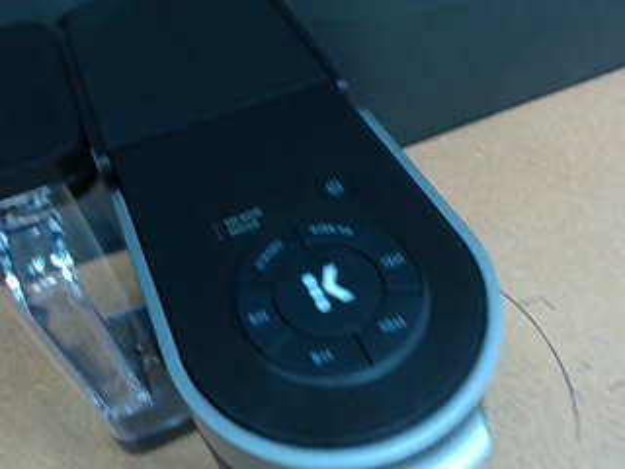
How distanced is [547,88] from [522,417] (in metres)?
0.422

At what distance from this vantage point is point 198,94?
0.934ft

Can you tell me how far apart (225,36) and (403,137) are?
1.301 ft

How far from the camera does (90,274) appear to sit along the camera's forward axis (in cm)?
31.4

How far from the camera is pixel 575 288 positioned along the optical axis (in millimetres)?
570

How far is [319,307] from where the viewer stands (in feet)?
0.674

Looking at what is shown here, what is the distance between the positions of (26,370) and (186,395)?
421mm

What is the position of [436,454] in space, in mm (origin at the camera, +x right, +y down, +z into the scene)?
(34, 66, 181)

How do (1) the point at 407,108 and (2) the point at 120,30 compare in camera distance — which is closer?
(2) the point at 120,30

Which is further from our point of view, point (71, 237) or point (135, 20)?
point (135, 20)

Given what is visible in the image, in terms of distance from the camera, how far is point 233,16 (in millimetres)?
324

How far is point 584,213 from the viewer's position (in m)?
0.627

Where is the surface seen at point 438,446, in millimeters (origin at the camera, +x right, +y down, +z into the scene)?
(35, 64, 181)

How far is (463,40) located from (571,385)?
1.109ft

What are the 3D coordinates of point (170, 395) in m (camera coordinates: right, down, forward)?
(-0.115, 0.123, 0.459)

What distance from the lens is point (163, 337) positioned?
0.202 m

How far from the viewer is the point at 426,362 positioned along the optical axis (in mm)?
192

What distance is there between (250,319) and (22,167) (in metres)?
0.131

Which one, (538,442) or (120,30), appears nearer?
(120,30)

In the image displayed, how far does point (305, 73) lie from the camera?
0.291 metres

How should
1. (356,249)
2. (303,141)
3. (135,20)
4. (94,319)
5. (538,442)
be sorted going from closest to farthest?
(356,249)
(303,141)
(94,319)
(135,20)
(538,442)

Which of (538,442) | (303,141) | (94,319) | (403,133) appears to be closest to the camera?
(303,141)

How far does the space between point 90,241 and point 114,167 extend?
0.065 meters
